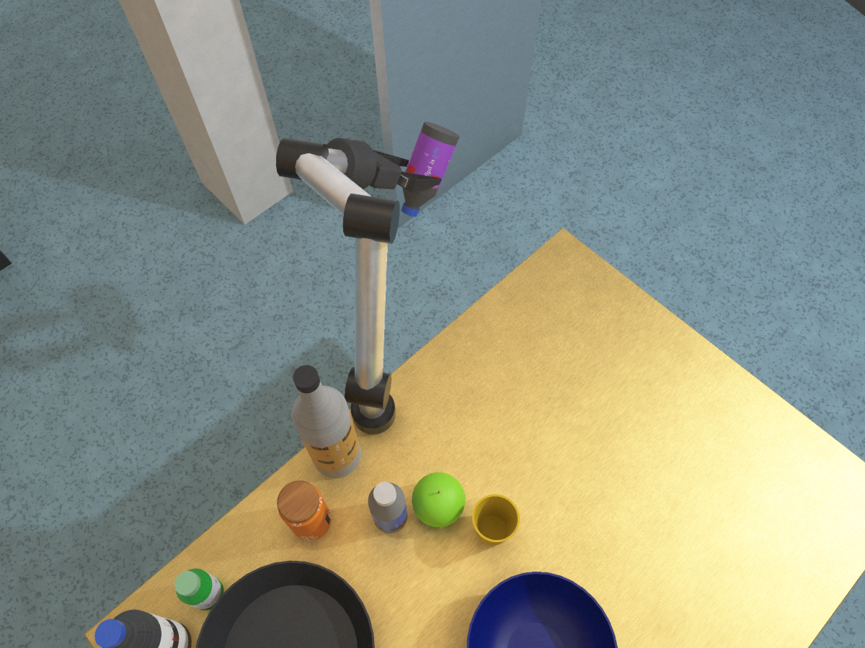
the jar at (304, 510) depth (from camera)	94.3cm
the cup at (495, 519) depth (from camera)	105.1cm
the spot at pixel (312, 378) depth estimate	83.9cm
range to the spot at pixel (269, 8)	252.1cm
the bottle at (388, 507) z distance from camera	95.2cm
range to the spot at pixel (301, 593)	100.3cm
